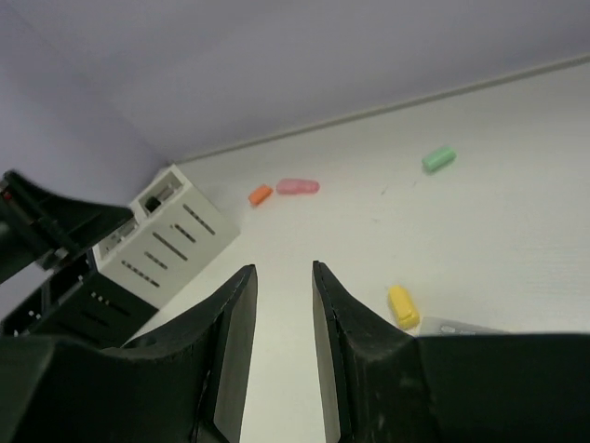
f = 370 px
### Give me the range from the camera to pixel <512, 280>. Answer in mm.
approximately 369 millimeters

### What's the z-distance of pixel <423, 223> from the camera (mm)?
approximately 465 millimeters

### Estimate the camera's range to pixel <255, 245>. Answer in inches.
approximately 23.5 inches

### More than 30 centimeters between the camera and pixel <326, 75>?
yes

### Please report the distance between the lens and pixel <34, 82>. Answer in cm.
approximately 75.7 centimeters

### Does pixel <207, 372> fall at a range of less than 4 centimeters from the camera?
no

